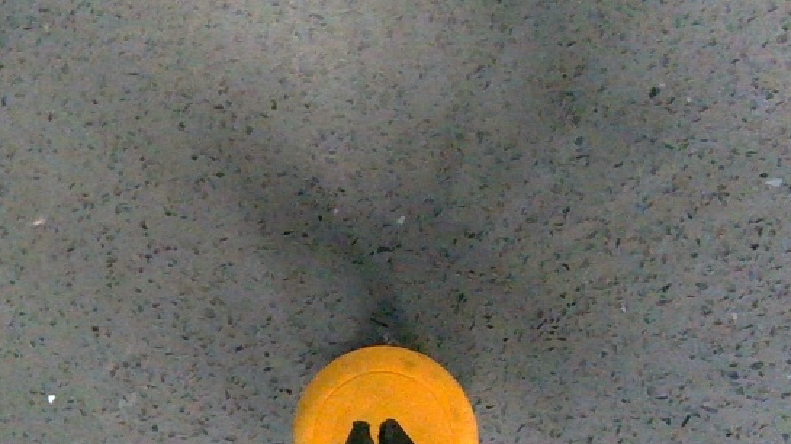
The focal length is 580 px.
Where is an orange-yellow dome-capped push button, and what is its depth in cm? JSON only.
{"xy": [379, 382], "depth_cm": 11.7}
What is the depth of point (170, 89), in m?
0.204
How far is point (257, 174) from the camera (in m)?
0.197
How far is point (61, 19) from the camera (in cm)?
21.3
